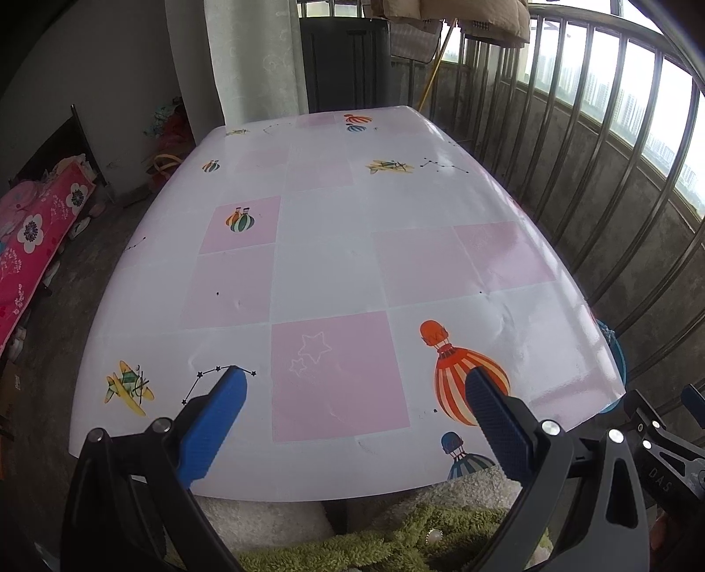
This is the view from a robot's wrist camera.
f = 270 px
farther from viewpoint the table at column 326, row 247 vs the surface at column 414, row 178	surface at column 414, row 178
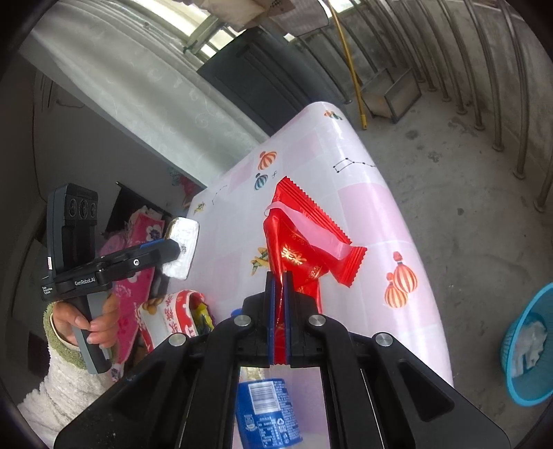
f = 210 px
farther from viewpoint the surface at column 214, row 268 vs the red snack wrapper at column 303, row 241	surface at column 214, row 268
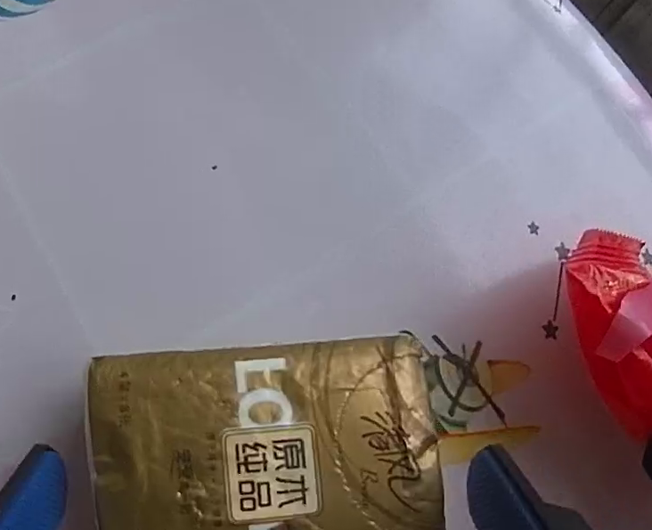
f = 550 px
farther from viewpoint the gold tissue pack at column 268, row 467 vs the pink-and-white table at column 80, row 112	pink-and-white table
